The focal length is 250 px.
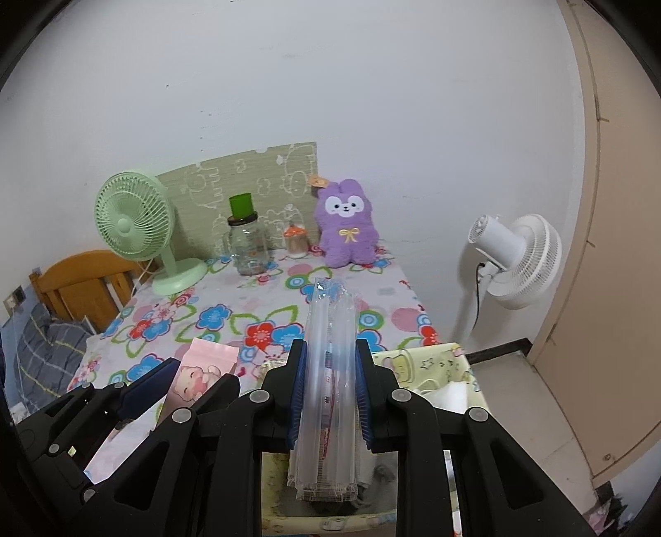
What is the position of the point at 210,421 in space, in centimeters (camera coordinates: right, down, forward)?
(-3.9, 4.6, 6.9)

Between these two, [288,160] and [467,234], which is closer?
[288,160]

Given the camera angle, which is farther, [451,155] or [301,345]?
[451,155]

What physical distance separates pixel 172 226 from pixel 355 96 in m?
0.538

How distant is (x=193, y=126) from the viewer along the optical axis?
0.511 m

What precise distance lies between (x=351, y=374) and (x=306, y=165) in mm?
608

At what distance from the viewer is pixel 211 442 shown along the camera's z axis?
0.213 ft

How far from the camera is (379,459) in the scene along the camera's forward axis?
0.212m

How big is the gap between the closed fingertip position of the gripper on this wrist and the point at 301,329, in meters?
0.293

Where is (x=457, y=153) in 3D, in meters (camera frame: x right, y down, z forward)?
(0.370, -0.370, 0.591)

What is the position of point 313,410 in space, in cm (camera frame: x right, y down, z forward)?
(-0.6, 5.2, 9.4)

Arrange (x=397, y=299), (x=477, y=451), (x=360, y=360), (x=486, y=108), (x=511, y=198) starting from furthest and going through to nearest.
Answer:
(x=511, y=198) > (x=486, y=108) > (x=397, y=299) > (x=360, y=360) > (x=477, y=451)

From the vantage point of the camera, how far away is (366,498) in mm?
179

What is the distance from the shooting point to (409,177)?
0.630 m

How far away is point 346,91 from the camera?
0.503 m

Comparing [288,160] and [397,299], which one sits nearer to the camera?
[397,299]

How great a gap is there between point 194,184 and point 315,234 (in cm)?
37.5

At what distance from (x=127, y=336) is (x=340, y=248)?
1.715 ft

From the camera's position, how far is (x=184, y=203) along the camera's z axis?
620mm

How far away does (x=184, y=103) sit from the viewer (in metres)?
0.470

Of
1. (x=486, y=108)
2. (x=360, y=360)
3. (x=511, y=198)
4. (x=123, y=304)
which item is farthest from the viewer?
(x=123, y=304)

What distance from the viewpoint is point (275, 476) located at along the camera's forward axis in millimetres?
172

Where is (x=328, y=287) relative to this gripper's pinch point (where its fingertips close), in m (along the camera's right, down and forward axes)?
(-0.001, -0.034, 0.000)

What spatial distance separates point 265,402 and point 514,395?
1.350 metres

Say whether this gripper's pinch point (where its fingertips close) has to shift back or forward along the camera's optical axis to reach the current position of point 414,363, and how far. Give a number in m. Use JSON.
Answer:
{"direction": "forward", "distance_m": 0.102}

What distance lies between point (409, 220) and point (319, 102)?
0.411m

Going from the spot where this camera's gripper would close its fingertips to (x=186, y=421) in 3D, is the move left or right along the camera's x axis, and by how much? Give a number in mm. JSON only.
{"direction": "left", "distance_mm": 46}
